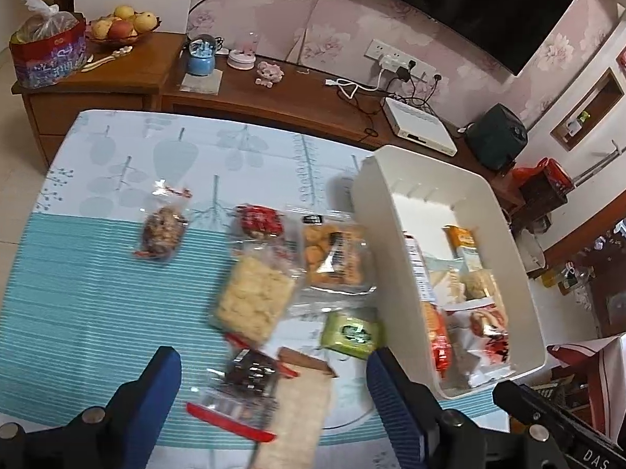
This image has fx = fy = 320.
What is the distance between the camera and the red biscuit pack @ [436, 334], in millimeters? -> The camera is 283 mm from the red biscuit pack @ [436, 334].
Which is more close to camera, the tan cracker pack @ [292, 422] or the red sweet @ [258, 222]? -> The closer one is the tan cracker pack.
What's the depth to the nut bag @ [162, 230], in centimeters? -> Around 31.0 cm.
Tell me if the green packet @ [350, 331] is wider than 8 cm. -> no
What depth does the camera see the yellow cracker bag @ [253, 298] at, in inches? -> Maybe 11.8 in.
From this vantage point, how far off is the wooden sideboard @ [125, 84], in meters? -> Close to 0.699 m.
